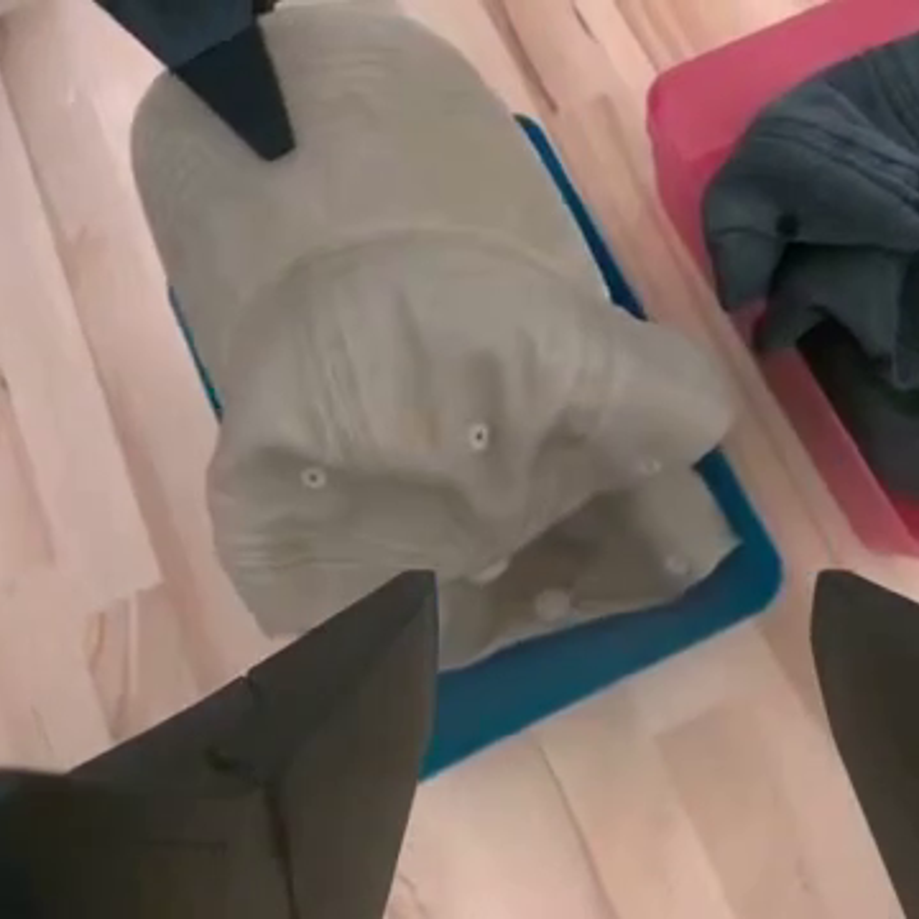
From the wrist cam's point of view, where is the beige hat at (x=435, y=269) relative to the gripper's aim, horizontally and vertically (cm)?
4.6 cm left and 2.5 cm up
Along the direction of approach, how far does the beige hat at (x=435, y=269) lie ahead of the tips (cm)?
About 14.8 cm
